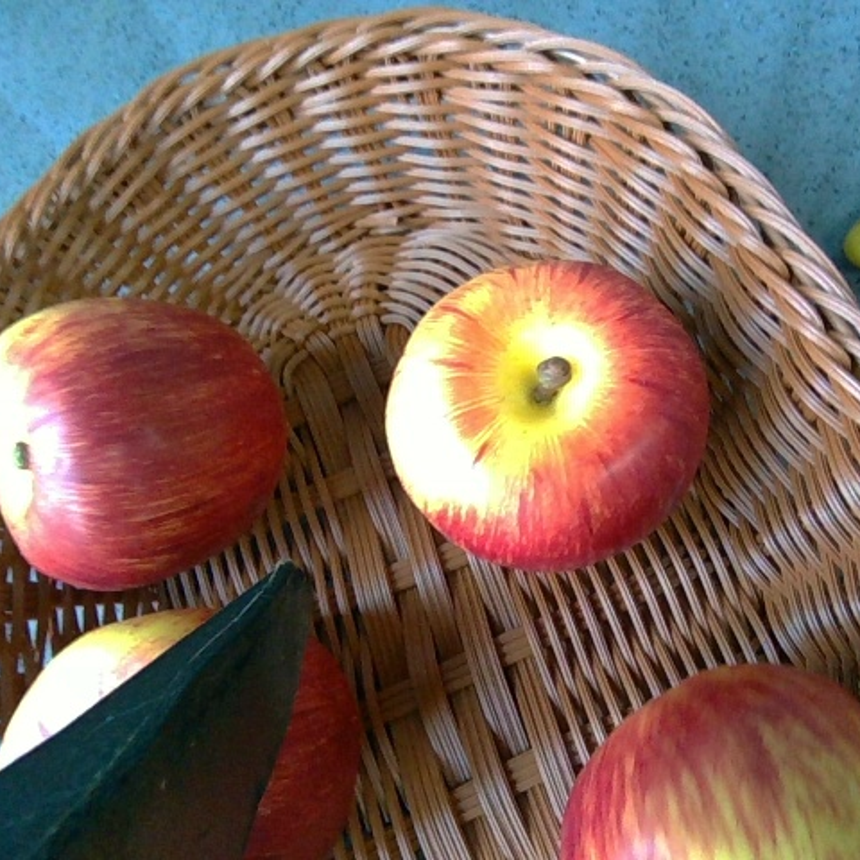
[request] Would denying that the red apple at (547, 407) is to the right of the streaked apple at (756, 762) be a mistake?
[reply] No
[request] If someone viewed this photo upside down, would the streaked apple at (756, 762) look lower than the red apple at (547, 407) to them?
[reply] No
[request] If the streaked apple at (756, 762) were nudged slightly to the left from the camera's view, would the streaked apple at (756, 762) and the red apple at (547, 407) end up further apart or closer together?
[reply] Closer together
